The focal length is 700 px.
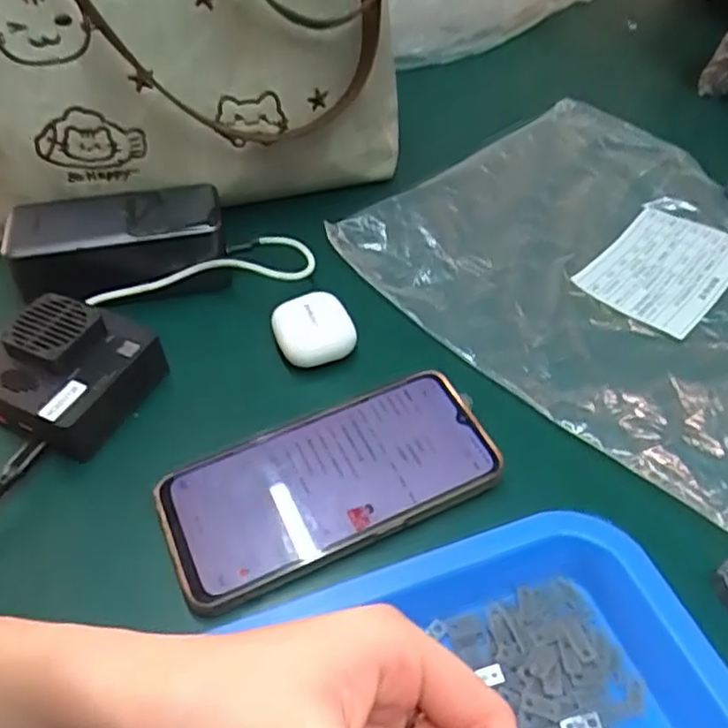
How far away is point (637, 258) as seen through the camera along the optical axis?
1.574 feet

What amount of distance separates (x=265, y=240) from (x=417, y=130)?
1.144ft

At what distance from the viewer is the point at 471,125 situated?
2.506 feet

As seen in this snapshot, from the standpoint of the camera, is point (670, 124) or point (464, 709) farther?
point (670, 124)

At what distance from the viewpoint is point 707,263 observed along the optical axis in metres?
0.465

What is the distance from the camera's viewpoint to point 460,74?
716 mm

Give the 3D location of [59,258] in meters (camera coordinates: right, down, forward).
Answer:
(-0.186, -0.065, 0.427)

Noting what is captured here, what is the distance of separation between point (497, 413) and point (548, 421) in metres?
0.027

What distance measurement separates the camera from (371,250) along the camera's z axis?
480mm

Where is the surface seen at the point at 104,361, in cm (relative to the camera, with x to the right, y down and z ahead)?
(-14.0, -0.1, 37.7)

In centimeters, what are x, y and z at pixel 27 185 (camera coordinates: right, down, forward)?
(-21.8, -11.6, 45.3)

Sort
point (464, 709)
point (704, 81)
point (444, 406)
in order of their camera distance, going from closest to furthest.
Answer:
1. point (464, 709)
2. point (444, 406)
3. point (704, 81)

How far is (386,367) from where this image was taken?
40.0cm

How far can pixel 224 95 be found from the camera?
46.1cm

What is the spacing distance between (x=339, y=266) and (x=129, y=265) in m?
0.133

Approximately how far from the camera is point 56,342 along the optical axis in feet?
1.235

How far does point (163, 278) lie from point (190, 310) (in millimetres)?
26

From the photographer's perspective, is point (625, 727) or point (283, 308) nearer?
point (625, 727)

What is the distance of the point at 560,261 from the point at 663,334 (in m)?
0.087

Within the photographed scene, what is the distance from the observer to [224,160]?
47.3 centimetres

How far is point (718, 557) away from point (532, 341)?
0.518ft

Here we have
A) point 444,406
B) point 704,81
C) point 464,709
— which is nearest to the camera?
point 464,709

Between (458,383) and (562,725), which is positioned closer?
(562,725)
